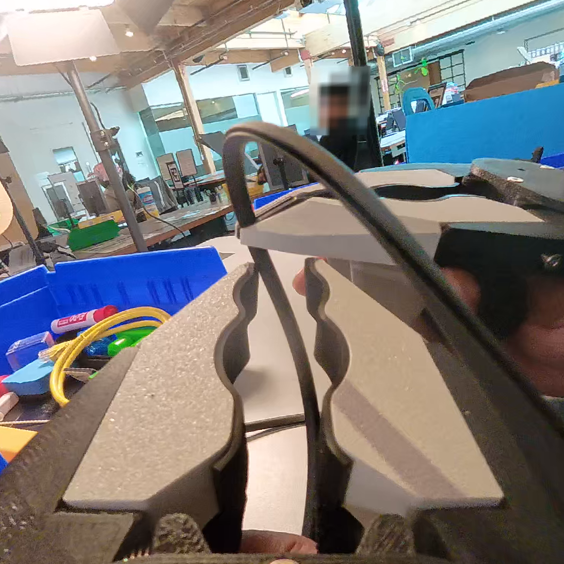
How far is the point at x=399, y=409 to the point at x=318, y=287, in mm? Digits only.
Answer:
52
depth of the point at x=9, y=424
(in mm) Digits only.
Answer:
345
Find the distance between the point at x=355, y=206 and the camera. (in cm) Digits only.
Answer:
8.2
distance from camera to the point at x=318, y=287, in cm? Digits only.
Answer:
12.3
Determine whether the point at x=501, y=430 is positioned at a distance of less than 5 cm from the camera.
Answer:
no
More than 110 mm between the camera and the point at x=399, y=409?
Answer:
no
